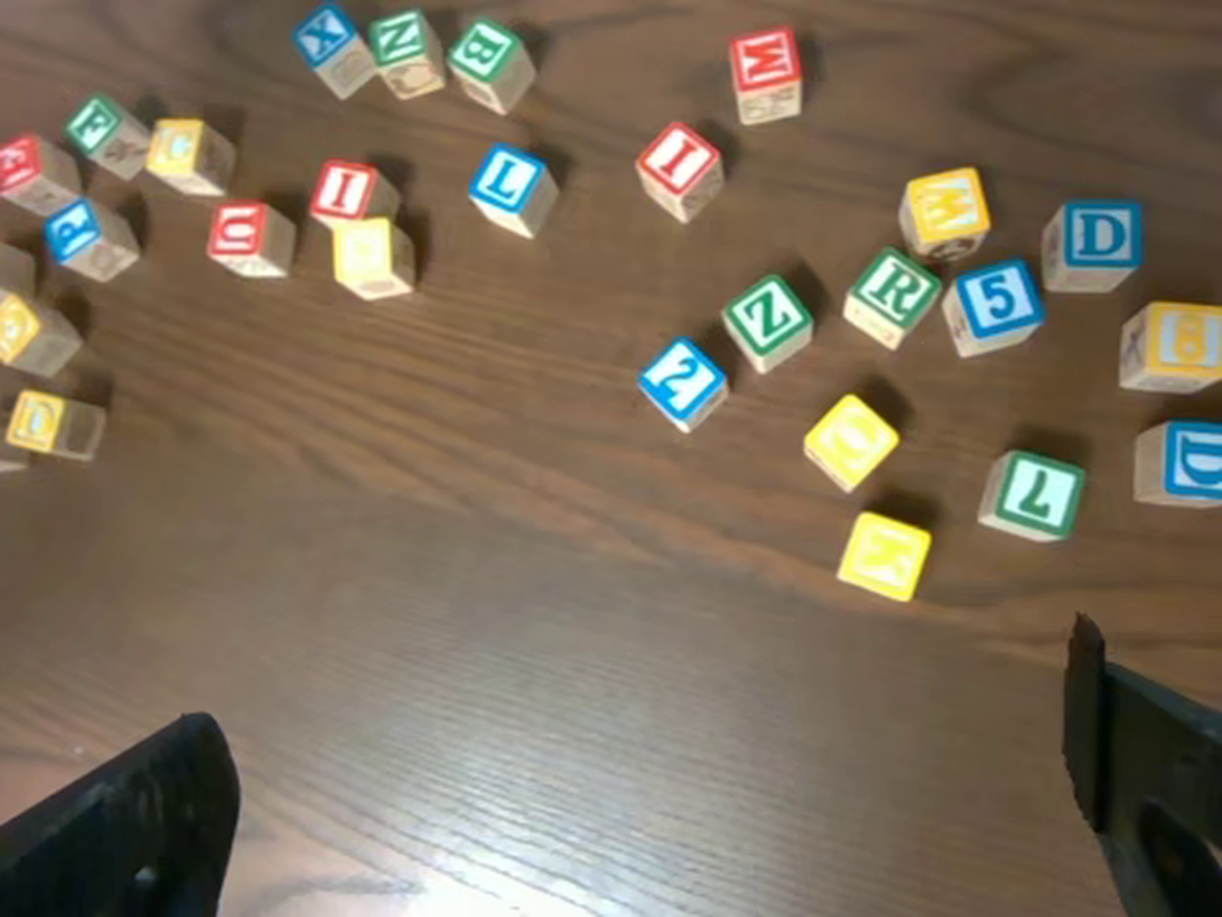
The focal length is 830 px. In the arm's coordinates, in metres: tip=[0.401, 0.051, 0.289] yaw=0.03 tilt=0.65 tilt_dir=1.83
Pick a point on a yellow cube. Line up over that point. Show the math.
Yellow cube: at (889, 546)
Going straight down, the gripper lands at: (738, 660)
Error right in the image ≈ 0.066 m
Error up in the image ≈ 0.048 m
Image right, in the arm's axes = (cos(yaw), sin(yaw)) = (cos(0.03), sin(0.03)) = (1.000, 0.030)
Image up, in the arm's axes = (-sin(yaw), cos(yaw)) = (-0.030, 1.000)
Move = error right × image right + error up × image up = 0.066 × (1.000, 0.030) + 0.048 × (-0.030, 1.000) = (0.065, 0.050) m
New position = tip + move = (0.401, 0.051) + (0.065, 0.050) = (0.466, 0.101) m
Length of the move = √(0.065² + 0.050²) = 0.082 m
Lined up to begin with (within 0.02 m)? 0.082 ≥ 0.02, so no
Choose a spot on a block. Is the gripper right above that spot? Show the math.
Block: at (1195, 457)
Going straight down, the gripper lands at: (738, 660)
Error right in the image ≈ 0.188 m
Error up in the image ≈ 0.081 m
Image right, in the arm's axes = (cos(yaw), sin(yaw)) = (cos(0.03), sin(0.03)) = (1.000, 0.030)
Image up, in the arm's axes = (-sin(yaw), cos(yaw)) = (-0.030, 1.000)
Move = error right × image right + error up × image up = 0.188 × (1.000, 0.030) + 0.081 × (-0.030, 1.000) = (0.186, 0.087) m
New position = tip + move = (0.401, 0.051) + (0.186, 0.087) = (0.587, 0.138) m
Length of the move = √(0.186² + 0.087²) = 0.205 m
Lined up (within 0.02 m)? 0.205 ≥ 0.02, so no
